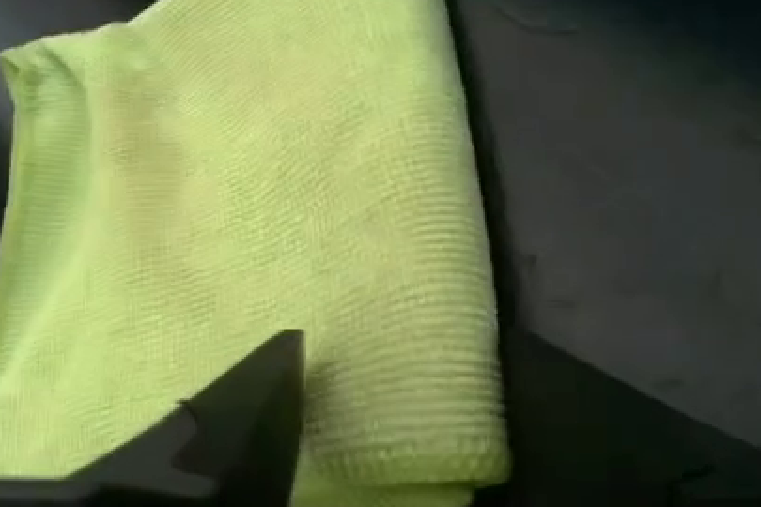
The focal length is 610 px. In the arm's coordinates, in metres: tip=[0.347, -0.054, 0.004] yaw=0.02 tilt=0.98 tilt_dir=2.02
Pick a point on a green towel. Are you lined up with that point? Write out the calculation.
Green towel: pixel (247, 201)
Where the gripper would land if lowered vertically: (400, 354)
Gap right in the picture ~ -0.043 m
Gap up in the picture ~ 0.049 m
Picture right, in the arm's axes = (cos(yaw), sin(yaw)) = (cos(0.02), sin(0.02)) = (1.000, 0.020)
Picture up, in the arm's axes = (-sin(yaw), cos(yaw)) = (-0.020, 1.000)
Move = gap right * picture right + gap up * picture up = -0.043 * (1.000, 0.020) + 0.049 * (-0.020, 1.000) = (-0.044, 0.048) m
Goal = tip + move = (0.347, -0.054) + (-0.044, 0.048) = (0.303, -0.006) m
Length of the move = sqrt((-0.044)**2 + 0.048**2) = 0.065 m
Lined up (within 0.02 m)? 0.065 >= 0.02, so no
